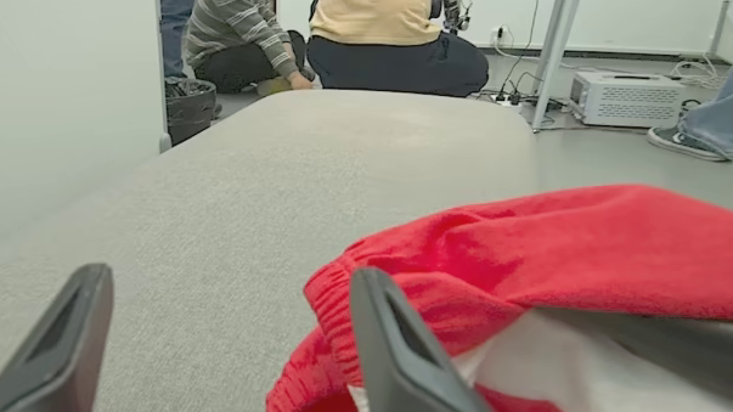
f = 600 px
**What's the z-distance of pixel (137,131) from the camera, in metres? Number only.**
1.219

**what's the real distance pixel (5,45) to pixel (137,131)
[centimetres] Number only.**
41.7

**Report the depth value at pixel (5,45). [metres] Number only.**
0.814

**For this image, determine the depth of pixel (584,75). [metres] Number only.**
2.610

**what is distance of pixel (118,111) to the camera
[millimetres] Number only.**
1135

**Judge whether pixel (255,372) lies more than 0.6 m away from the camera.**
No.

